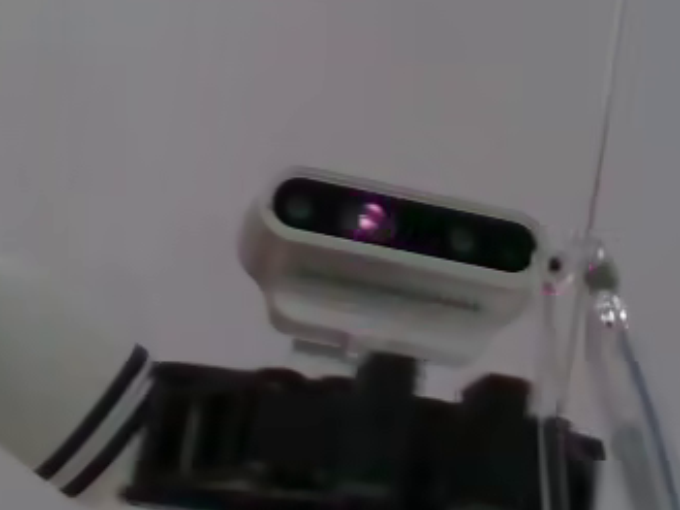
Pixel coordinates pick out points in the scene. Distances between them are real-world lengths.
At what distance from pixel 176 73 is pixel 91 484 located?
36.3cm

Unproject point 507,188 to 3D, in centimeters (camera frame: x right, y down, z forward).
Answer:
(10.1, -4.0, 75.3)

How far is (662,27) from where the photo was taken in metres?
0.74

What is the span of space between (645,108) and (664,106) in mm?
11

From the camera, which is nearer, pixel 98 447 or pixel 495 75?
pixel 98 447

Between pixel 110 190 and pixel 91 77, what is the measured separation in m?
0.07

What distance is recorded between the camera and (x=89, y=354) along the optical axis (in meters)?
0.45

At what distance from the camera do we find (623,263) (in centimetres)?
75.3

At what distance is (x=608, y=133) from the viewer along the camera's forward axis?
0.74 m

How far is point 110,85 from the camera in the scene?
763mm

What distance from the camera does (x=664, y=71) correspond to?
0.74m

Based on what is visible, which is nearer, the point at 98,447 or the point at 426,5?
the point at 98,447

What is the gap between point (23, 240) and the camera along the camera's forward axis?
30.62 inches

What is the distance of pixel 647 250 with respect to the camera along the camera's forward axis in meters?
0.75

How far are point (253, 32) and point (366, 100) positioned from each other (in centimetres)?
8.0

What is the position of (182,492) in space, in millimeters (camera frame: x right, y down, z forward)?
(-51, 77, 417)

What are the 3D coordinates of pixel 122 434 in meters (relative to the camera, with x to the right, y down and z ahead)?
(-0.075, 0.062, 0.445)

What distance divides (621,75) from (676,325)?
6.11 inches

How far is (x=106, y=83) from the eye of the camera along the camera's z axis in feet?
2.50

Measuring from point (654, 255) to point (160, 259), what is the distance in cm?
30.0

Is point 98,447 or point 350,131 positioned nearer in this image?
point 98,447
